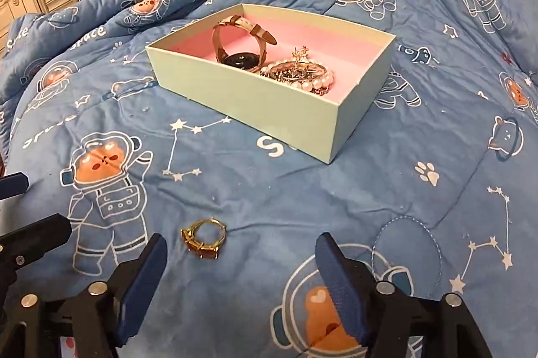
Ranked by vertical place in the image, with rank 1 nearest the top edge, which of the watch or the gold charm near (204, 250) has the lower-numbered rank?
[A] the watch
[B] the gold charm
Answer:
[A] the watch
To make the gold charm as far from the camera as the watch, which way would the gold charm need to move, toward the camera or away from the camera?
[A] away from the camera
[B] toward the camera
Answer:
[A] away from the camera
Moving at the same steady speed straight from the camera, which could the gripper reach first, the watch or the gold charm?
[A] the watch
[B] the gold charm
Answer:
[B] the gold charm
